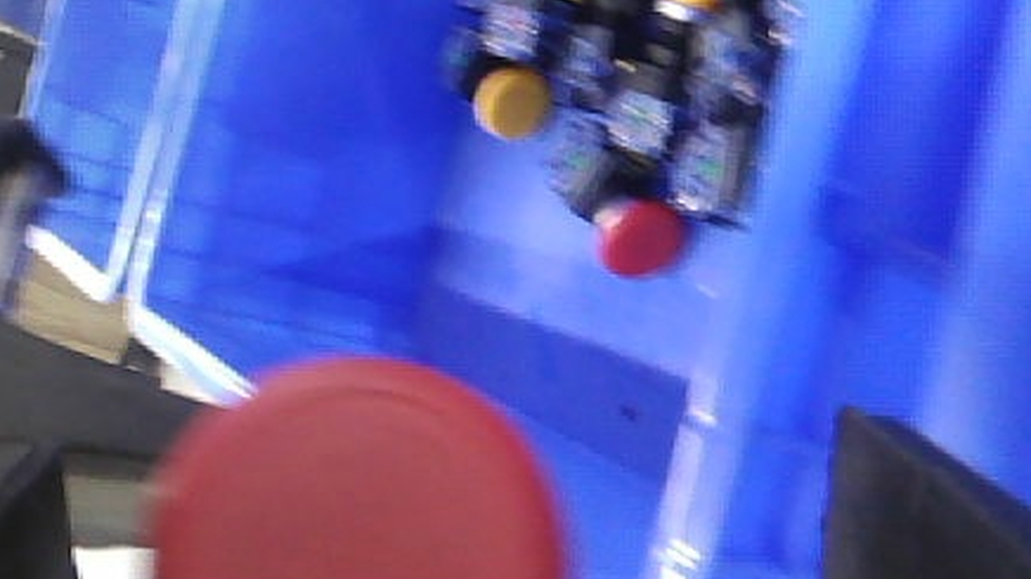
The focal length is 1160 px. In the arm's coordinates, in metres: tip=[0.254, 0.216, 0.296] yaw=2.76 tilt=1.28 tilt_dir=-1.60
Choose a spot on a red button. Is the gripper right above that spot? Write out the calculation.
Red button: at (360, 540)
Where the gripper would land: (452, 519)
Offset right in the picture ≈ 0.005 m, after correcting for the viewing angle (in raw pixels, the point is left of the landing spot)
Offset up in the picture ≈ -0.009 m
Picture right, in the arm's axes = (cos(yaw), sin(yaw)) = (cos(2.76), sin(2.76)) = (-0.928, 0.372)
Picture up, in the arm's axes = (-sin(yaw), cos(yaw)) = (-0.372, -0.928)
Move = offset right × picture right + offset up × picture up = 0.005 × (-0.928, 0.372) + (-0.009) × (-0.372, -0.928) = (-0.001, 0.010) m
Goal = tip + move = (0.254, 0.216) + (-0.001, 0.010) = (0.253, 0.226) m
Distance to move = √((-0.001)² + 0.010²) = 0.010 m
Lined up (within 0.02 m)? 0.010 < 0.02, so yes
